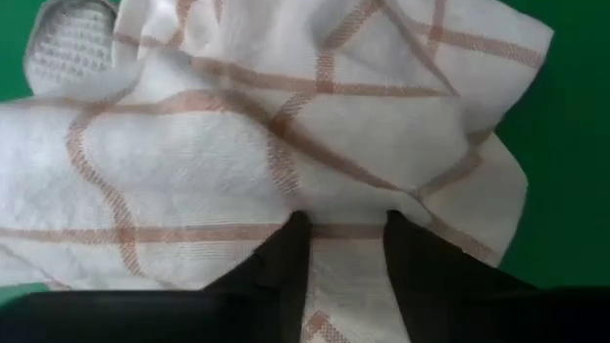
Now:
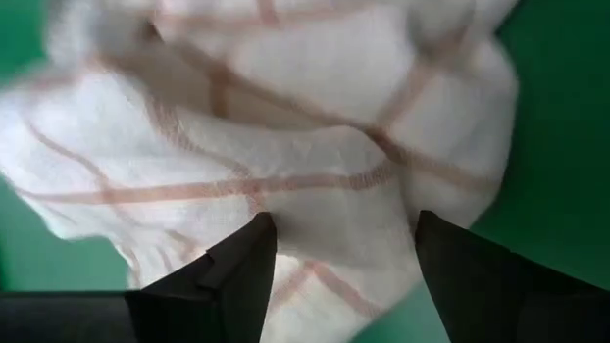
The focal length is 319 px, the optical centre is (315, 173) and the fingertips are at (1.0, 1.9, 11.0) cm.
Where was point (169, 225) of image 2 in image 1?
[182, 273]
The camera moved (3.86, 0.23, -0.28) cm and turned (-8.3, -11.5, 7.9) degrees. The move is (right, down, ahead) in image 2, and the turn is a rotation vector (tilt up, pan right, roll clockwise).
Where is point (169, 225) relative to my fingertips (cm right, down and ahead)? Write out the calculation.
Match in image 1: (182, 273)
Lens distortion: small
Without the rotation = (182, 273) rotated by (8.3, 11.5, -7.9) degrees = (266, 232)
Shift in x = 266 − 169 = 97 px
Pixels from centre = 266 − 315 = -49 px
Depth = (focal length × move right − pixels from centre × move ahead) ÷ shift = (319 × 3.86 − (-49) × (-0.28)) ÷ 97 = (1231.34 − 13.72) ÷ 97 = 1217.62 ÷ 97 = 12.6 cm
Right of the camera = (x − centre x) × depth ÷ focal length = (169 − 315) × 12.6 ÷ 319 = -5.8 cm
Down from the camera = (y − centre y) × depth ÷ focal length = (225 − 173) × 12.6 ÷ 319 = 2.1 cm
Offset = (right, down, depth) − fingertips = (-5.8, 2.1, 12.6) − (1.0, 1.9, 11.0) = (-6.8, 0.2, 1.6) cm
Would closing now pinch that exact spot? no
